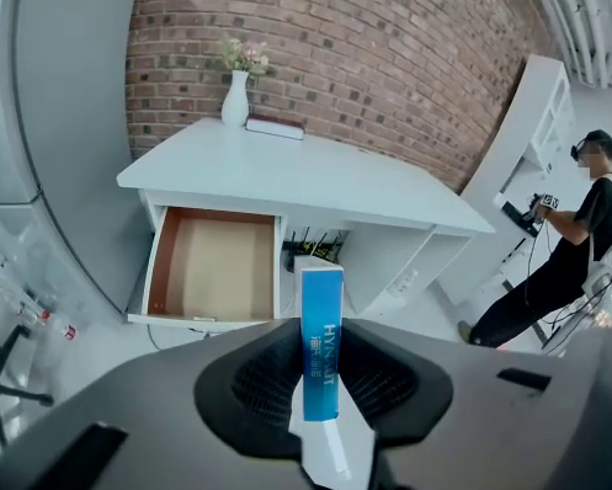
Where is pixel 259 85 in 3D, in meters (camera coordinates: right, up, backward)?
(-0.216, 0.686, -0.642)

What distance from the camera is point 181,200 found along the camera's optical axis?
1.198ft

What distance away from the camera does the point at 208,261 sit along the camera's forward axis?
1.704 ft

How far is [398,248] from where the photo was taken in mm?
779

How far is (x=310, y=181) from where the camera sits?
0.446 metres

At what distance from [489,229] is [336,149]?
77.5 cm

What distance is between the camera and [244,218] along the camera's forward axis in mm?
576

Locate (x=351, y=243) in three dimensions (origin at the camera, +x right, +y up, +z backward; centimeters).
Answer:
(29.8, 1.0, -120.3)

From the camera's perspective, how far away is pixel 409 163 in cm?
106.0

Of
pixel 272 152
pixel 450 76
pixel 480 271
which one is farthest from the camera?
pixel 480 271

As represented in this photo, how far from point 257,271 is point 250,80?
2.559 ft

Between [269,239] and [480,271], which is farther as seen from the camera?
[480,271]

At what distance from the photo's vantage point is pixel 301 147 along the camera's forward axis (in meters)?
0.637

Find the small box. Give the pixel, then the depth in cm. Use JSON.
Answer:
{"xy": [322, 323], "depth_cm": 9.9}

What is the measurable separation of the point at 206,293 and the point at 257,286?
5.75 inches

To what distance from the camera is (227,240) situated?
557 mm

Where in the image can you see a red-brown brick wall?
(331, 27)

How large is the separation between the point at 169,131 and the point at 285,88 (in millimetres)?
581

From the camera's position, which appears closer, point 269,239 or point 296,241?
point 269,239
